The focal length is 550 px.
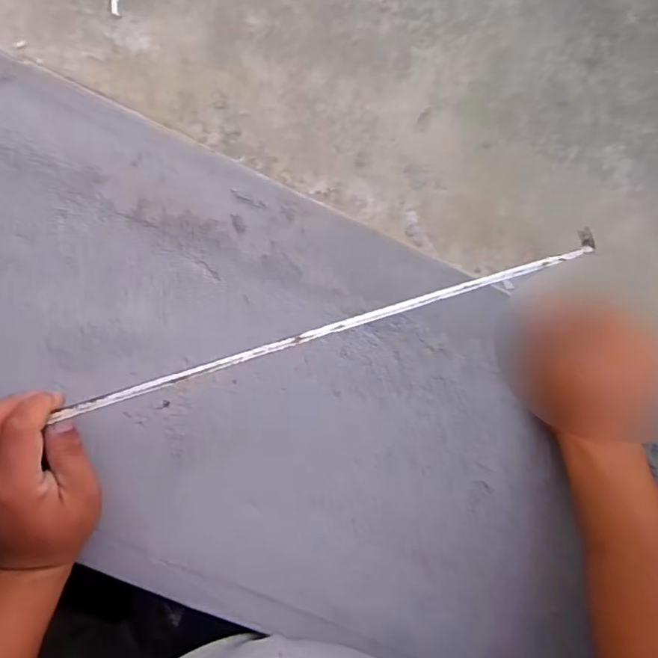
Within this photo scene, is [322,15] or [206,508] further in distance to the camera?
[322,15]

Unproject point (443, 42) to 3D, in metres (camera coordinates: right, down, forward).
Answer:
(0.445, -1.116, 2.163)

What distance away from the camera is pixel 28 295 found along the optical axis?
0.465 m

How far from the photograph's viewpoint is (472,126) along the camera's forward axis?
2.169 metres

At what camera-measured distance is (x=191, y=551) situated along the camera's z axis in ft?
1.615

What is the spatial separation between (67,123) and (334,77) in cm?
192.2

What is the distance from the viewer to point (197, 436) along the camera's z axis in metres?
0.486

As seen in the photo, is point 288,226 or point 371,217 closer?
point 288,226

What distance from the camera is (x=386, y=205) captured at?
2.258 meters

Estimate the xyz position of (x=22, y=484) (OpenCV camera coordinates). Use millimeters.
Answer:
(-221, 113, 401)

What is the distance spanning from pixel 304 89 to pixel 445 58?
0.564 meters

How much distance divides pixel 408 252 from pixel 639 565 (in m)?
0.297

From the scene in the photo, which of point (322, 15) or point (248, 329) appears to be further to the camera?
point (322, 15)

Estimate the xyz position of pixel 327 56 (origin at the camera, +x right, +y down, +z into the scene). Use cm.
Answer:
(-0.7, -105.8, 215.2)

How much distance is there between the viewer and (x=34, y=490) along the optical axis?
40.4 cm

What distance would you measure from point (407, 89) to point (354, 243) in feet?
6.530

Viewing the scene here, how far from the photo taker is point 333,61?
7.167 feet

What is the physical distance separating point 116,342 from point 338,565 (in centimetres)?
27.9

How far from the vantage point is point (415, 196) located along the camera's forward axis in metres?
2.208

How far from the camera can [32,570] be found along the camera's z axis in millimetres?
418

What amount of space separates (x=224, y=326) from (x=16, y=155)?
0.218 m
